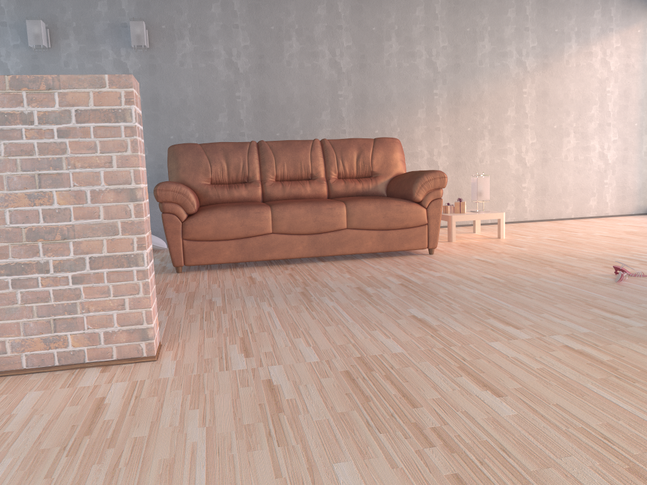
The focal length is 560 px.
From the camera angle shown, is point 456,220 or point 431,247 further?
point 456,220

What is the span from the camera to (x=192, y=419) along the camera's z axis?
1607 mm

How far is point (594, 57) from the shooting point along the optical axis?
634cm

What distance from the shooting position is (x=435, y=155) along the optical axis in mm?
6096

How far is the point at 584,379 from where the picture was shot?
178cm

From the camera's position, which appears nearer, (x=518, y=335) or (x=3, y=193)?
(x=3, y=193)

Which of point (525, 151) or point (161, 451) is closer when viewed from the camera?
point (161, 451)

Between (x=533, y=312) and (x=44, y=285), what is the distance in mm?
2066

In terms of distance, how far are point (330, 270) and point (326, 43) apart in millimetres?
2896

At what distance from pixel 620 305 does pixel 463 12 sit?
4320 millimetres

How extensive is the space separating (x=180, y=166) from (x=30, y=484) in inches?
139

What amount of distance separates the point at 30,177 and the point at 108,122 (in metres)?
0.33

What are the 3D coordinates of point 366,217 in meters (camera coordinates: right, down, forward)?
(0.32, -0.19, 4.19)

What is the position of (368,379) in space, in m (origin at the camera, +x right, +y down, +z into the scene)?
(0.15, 0.45, 1.85)

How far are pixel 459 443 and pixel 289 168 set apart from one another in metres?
3.58

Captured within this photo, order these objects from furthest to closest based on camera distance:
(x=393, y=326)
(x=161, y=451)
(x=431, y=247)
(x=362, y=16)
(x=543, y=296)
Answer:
1. (x=362, y=16)
2. (x=431, y=247)
3. (x=543, y=296)
4. (x=393, y=326)
5. (x=161, y=451)

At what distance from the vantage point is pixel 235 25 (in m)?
5.52

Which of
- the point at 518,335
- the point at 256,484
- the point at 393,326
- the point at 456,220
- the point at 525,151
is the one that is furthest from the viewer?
the point at 525,151

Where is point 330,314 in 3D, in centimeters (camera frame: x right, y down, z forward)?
(3, 35, 269)

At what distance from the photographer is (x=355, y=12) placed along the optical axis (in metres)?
5.74

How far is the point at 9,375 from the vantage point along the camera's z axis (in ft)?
6.64

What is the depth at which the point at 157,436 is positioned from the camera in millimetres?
1510

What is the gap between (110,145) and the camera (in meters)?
2.00
